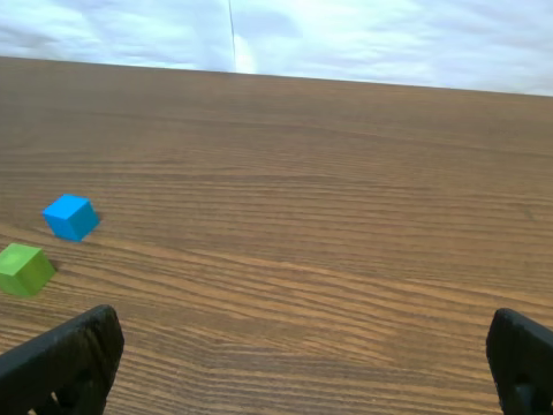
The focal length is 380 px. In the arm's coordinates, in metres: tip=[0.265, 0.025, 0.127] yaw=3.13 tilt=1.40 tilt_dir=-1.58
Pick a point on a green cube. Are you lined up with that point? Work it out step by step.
Green cube: pixel (20, 270)
Spot straight below the gripper: below the image
Offset right in the image ~ -0.198 m
Offset up in the image ~ 0.116 m
Image right, in the arm's axes = (cos(yaw), sin(yaw)) = (cos(3.13), sin(3.13)) = (-1.000, 0.012)
Image up, in the arm's axes = (-sin(yaw), cos(yaw)) = (-0.012, -1.000)
Move = offset right * image right + offset up * image up = -0.198 * (-1.000, 0.012) + 0.116 * (-0.012, -1.000) = (0.197, -0.118) m
Target = tip + move = (0.265, 0.025) + (0.197, -0.118) = (0.462, -0.093) m
Distance to move = sqrt(0.197**2 + (-0.118)**2) = 0.230 m
Lined up (within 0.02 m)? 0.230 >= 0.02, so no
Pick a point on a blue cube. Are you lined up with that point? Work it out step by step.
Blue cube: pixel (70, 218)
Spot straight below the gripper: below the image
Offset right in the image ~ -0.191 m
Offset up in the image ~ 0.171 m
Image right, in the arm's axes = (cos(yaw), sin(yaw)) = (cos(3.13), sin(3.13)) = (-1.000, 0.012)
Image up, in the arm's axes = (-sin(yaw), cos(yaw)) = (-0.012, -1.000)
Move = offset right * image right + offset up * image up = -0.191 * (-1.000, 0.012) + 0.171 * (-0.012, -1.000) = (0.189, -0.173) m
Target = tip + move = (0.265, 0.025) + (0.189, -0.173) = (0.454, -0.148) m
Distance to move = sqrt(0.189**2 + (-0.173)**2) = 0.256 m
Lined up (within 0.02 m)? 0.256 >= 0.02, so no
